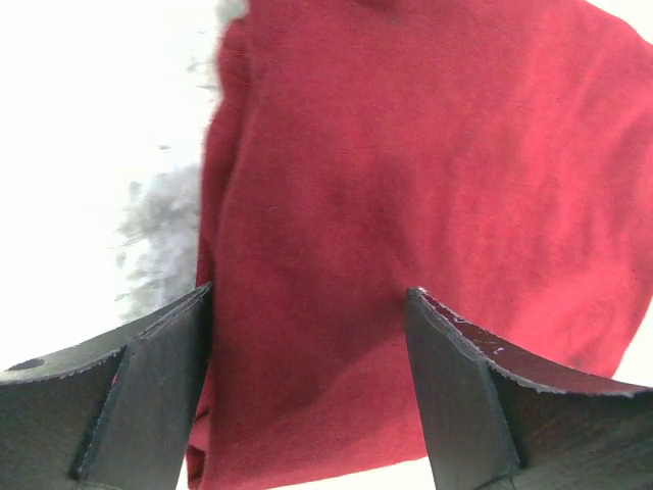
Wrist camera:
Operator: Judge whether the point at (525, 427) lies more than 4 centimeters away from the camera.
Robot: yes
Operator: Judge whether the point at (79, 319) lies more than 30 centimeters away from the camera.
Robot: no
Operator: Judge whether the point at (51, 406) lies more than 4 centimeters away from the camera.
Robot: yes
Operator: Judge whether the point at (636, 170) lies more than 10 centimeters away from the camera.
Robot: yes
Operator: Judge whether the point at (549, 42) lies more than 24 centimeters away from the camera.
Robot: no
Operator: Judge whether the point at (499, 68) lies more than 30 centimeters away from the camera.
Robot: no
